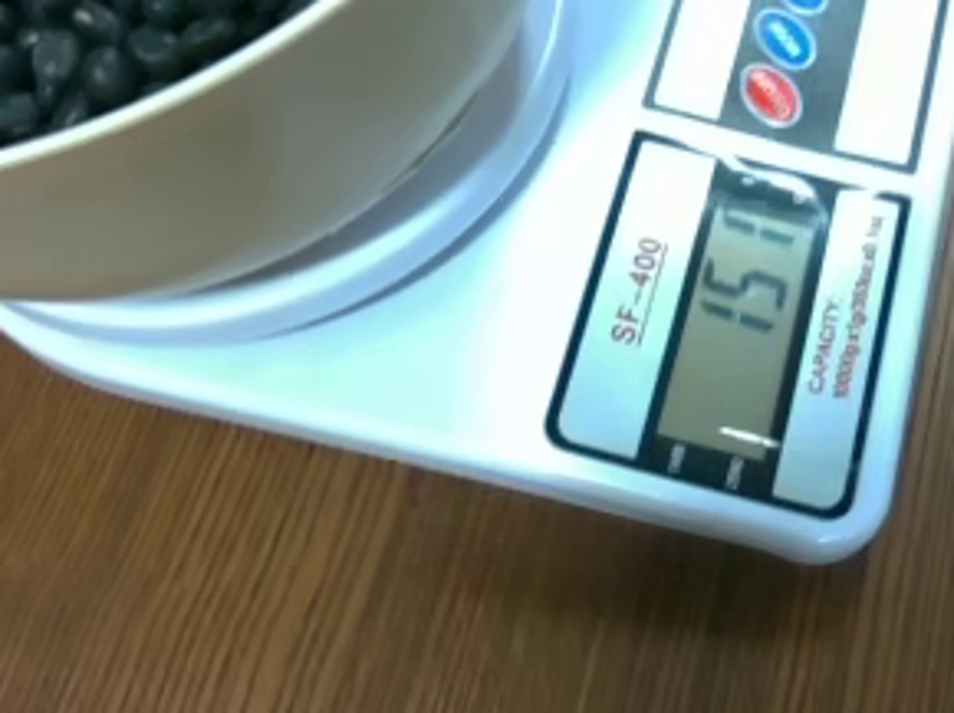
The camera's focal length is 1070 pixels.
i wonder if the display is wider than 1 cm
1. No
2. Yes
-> 2. Yes
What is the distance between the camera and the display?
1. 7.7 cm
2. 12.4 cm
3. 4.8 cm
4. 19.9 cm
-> 4. 19.9 cm
